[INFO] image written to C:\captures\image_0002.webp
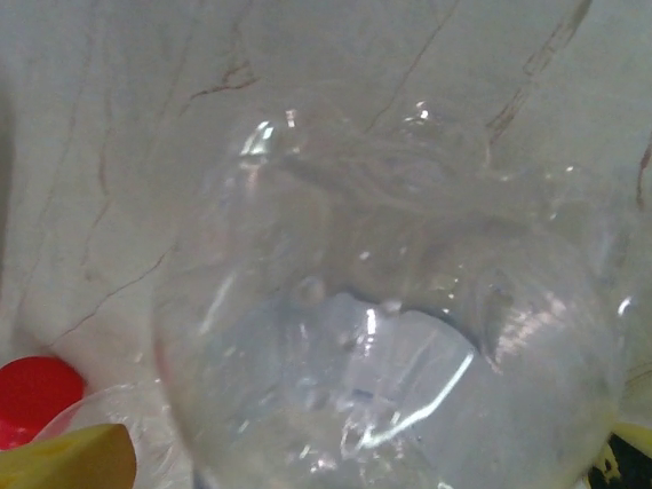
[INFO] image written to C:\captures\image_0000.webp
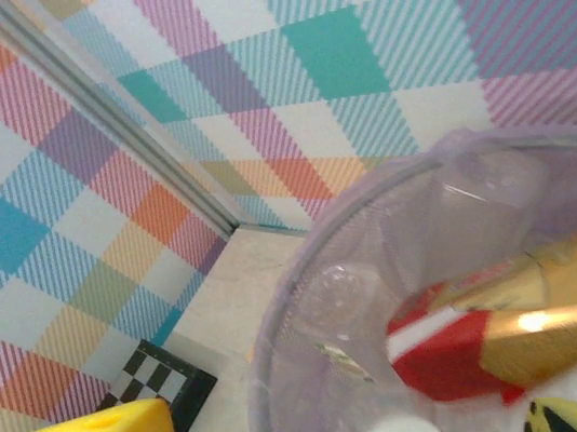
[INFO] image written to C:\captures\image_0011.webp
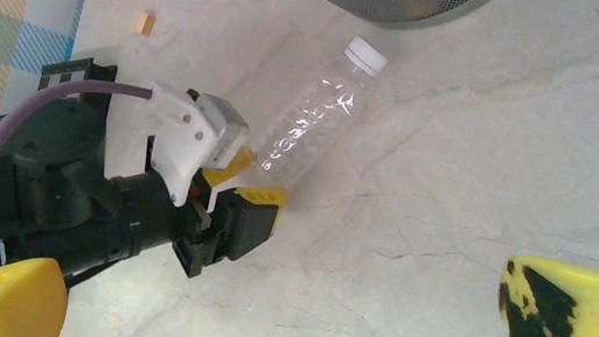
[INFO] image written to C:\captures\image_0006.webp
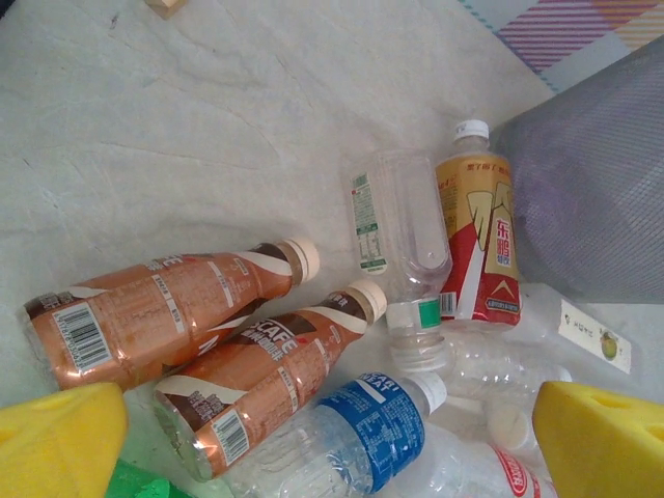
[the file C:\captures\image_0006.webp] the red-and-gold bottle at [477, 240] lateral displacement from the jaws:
Right 11.7 cm.
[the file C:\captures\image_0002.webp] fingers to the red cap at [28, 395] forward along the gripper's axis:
5.2 cm.
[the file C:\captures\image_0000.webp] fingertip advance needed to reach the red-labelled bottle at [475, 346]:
10.3 cm.
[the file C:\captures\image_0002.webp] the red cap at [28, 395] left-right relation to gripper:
Left.
